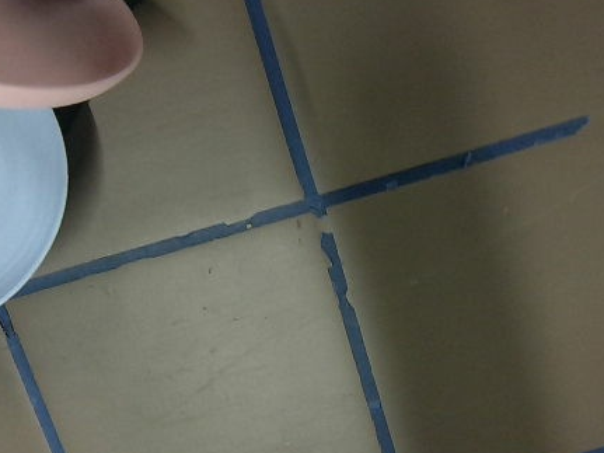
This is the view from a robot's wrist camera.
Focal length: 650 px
The range from the camera to the spot at (x=566, y=94) is 43.0 centimetres.
Along the camera's viewing axis, the spot at (x=358, y=427) is 47.7 centimetres out.
Measured point to point, the spot at (x=76, y=420) and the spot at (x=538, y=302) are 34.7 centimetres apart.
